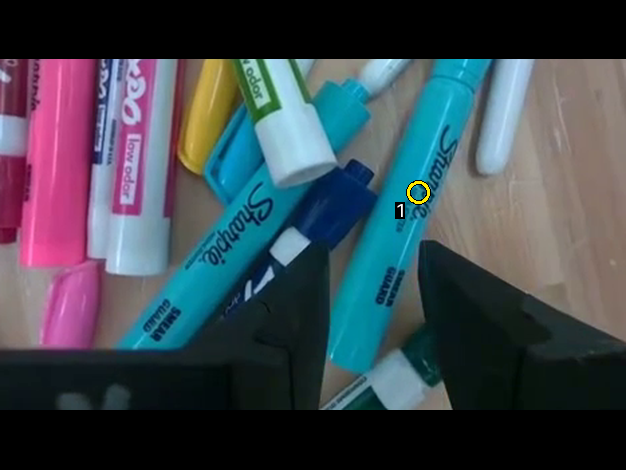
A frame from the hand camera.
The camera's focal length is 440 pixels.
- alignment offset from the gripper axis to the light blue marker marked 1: Right: 1.5 centimetres, up: 0.7 centimetres
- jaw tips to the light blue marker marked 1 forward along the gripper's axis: 2.6 centimetres
